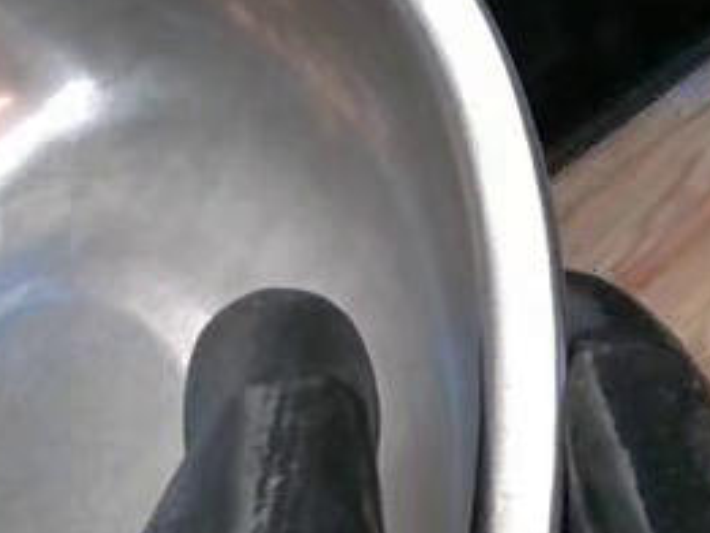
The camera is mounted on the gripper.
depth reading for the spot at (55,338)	164 mm
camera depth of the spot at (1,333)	173 mm
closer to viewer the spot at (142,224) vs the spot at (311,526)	The spot at (311,526)
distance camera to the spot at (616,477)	67 mm
